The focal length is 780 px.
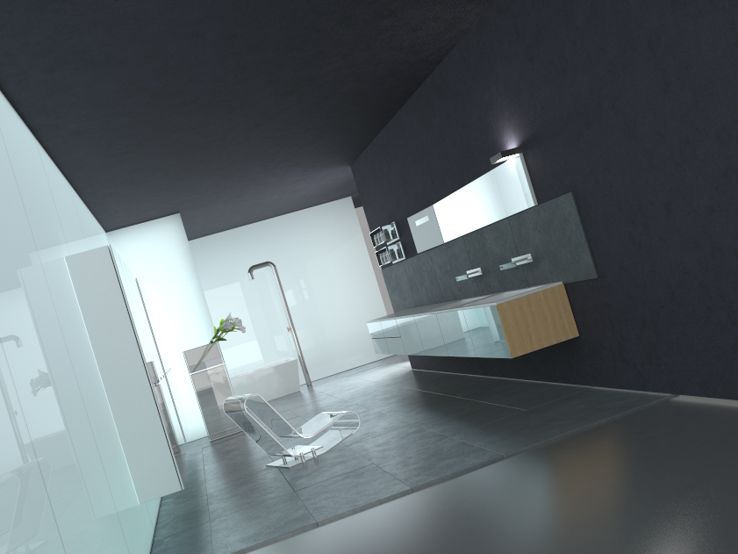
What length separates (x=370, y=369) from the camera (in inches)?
638

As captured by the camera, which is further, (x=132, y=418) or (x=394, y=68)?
(x=394, y=68)

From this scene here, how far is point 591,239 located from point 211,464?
5.72 m

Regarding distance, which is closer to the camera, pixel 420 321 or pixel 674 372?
pixel 674 372

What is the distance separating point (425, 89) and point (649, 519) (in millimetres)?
6673

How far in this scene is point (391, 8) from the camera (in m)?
6.73

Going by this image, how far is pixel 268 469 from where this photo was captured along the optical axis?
27.6 feet

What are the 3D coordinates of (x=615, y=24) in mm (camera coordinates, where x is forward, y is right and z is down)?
(5814, 1798, -1843)

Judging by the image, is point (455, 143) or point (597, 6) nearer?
point (597, 6)

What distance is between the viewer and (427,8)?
23.0ft

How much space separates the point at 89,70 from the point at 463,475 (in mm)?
4234

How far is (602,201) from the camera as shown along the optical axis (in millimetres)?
6615

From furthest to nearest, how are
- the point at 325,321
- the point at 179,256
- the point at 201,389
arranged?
the point at 325,321, the point at 179,256, the point at 201,389

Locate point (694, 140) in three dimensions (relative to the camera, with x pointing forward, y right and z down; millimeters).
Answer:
(5360, 2193, -915)

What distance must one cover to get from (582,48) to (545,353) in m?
3.43

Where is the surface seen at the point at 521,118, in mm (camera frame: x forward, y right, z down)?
(7533, 1454, -1512)

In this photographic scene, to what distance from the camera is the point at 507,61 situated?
7.49 m

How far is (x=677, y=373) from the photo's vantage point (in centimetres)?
627

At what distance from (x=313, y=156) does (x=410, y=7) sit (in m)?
5.37

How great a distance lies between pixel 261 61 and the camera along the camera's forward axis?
276 inches

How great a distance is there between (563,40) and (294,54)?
236 cm

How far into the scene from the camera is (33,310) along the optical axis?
448 cm

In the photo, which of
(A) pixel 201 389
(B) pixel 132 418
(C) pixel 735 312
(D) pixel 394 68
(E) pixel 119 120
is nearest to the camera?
(C) pixel 735 312
